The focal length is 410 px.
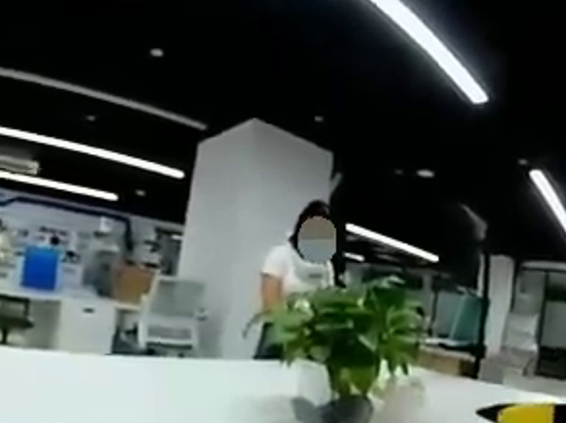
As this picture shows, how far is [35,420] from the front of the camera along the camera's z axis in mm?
497

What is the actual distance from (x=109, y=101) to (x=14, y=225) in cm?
216.5

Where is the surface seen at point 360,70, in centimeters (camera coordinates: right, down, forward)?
(54.8, -96.3, 265.1)

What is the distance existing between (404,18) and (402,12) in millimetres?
39

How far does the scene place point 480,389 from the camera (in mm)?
1304

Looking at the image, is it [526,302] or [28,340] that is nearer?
[28,340]

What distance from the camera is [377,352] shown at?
0.761m

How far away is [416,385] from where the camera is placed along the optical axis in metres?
0.701

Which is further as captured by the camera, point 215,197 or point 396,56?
point 215,197

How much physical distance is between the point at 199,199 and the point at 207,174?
246 millimetres

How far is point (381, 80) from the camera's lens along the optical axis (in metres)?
2.710

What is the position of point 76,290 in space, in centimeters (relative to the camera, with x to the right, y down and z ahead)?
(-157.7, 58.9, 280.4)

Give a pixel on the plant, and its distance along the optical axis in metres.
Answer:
(352,340), 0.772 metres

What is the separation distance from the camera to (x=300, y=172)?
139.54 inches

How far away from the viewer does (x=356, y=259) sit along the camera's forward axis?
4641 millimetres

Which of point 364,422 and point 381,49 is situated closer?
point 364,422

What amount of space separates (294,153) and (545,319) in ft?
14.058

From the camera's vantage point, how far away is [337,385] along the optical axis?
30.35 inches
